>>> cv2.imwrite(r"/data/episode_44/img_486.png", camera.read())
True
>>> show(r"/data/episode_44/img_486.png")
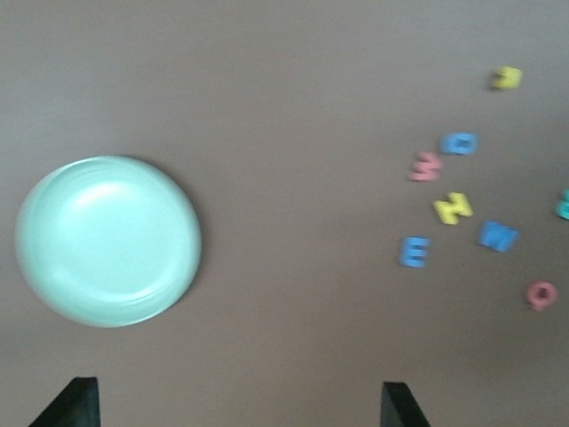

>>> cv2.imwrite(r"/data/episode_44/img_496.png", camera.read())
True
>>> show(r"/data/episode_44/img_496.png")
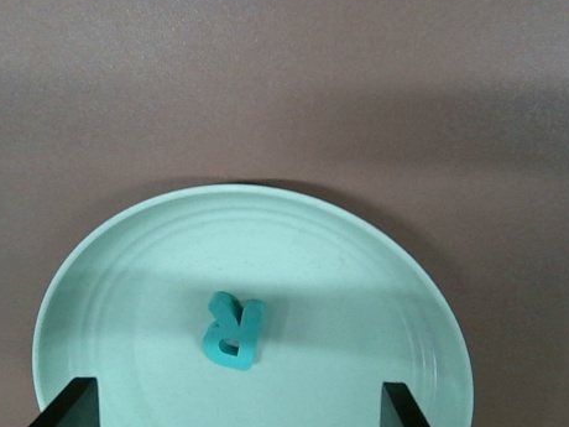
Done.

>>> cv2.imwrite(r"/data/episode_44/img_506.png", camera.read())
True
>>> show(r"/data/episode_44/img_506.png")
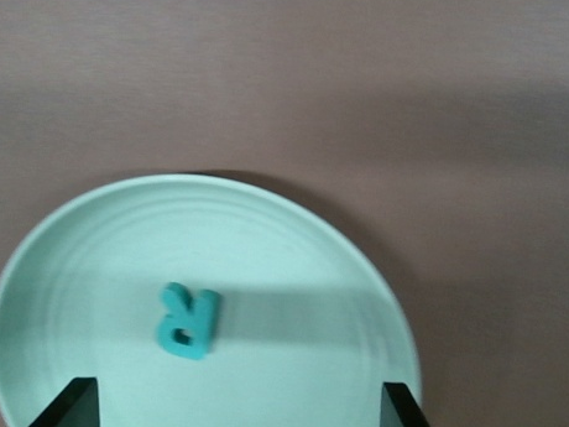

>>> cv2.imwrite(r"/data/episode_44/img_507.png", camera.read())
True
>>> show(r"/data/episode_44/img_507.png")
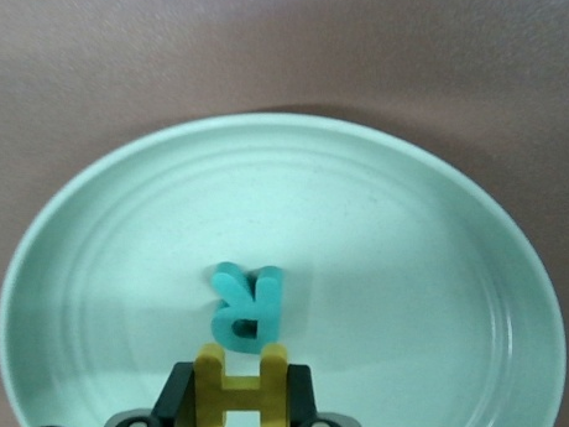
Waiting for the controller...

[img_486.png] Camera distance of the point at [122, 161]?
About 52.7 centimetres from the camera.
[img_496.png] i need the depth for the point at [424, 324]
Approximately 20.9 centimetres.
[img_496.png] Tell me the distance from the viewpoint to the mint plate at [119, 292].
22.7 centimetres.
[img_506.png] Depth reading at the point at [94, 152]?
The camera is 21.8 centimetres from the point at [94, 152].
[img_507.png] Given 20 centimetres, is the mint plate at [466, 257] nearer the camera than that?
Yep
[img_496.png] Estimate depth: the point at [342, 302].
It's 22.0 centimetres away.
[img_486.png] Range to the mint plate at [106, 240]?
56.3 centimetres, roughly.
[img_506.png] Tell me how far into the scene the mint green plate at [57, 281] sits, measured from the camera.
22.7 centimetres from the camera.
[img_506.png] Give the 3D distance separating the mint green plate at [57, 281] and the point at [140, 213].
About 5.7 centimetres apart.
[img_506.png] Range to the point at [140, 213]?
Depth: 21.5 centimetres.
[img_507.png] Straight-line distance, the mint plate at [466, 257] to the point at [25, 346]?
About 16.4 centimetres.
